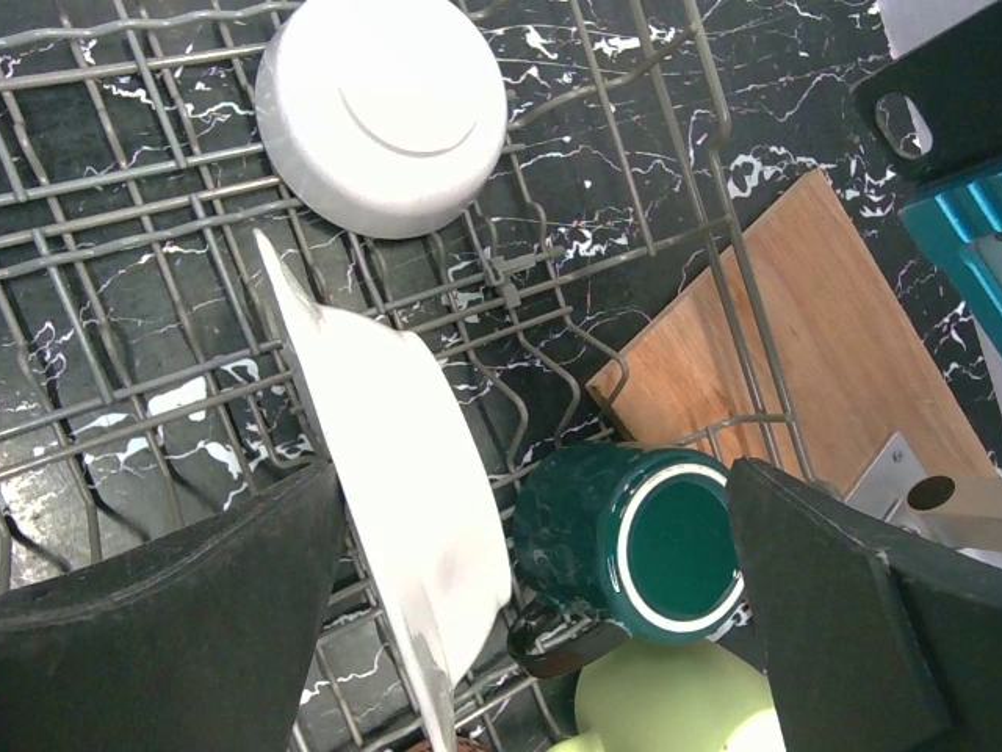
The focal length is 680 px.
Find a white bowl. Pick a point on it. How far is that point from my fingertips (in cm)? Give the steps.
Where the fingertips would meet: at (539, 470), depth ≈ 14.9 cm
White bowl: at (378, 77), depth ≈ 26.4 cm
Ahead = object depth - fingertip depth = 26.4 - 14.9 = 11.5 cm
Right of the fingertips ≈ -6.4 cm
Down from the fingertips ≈ -13.8 cm
Total distance = √(ahead² + right² + down²) = √(11.5² + (-6.4)² + (-13.8)²) = 19.1 cm
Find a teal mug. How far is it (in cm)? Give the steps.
Position in the image: (622, 520)
Opposite edges: (599, 443), (628, 637)
Apparent size = √((628 - 599)² + (637 - 443)²) = 196 px
Physical size ≈ 8.5 cm
Distance = focal length · physical size / apparent size = 680 · 8.5 / 196 = 29.5 cm
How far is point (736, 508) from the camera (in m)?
0.142
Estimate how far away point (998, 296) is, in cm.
11.4
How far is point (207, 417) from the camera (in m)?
0.293
